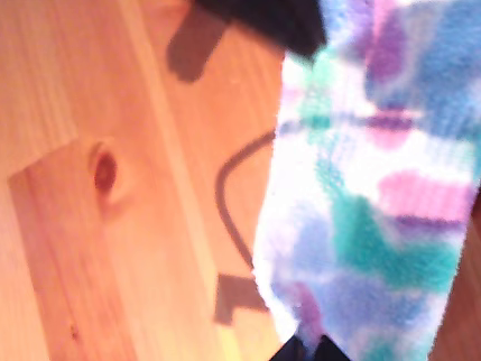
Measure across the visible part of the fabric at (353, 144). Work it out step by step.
Physical size ≈ 6.6 cm
Edge pixels: (278, 119), (476, 187)
Size in the image = √((476 - 278)² + (187 - 119)²) = 209 px
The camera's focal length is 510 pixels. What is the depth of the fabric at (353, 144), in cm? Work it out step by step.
Distance from the camera = focal length · physical size / size in the image = 510 · 6.6 / 209 = 16.1 cm
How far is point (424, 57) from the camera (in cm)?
15.5
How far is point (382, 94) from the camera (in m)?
0.160
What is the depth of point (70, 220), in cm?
22.3
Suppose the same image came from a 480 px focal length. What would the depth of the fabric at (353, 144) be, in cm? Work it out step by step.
Distance from the camera = focal length · physical size / size in the image = 480 · 6.6 / 209 = 15.2 cm
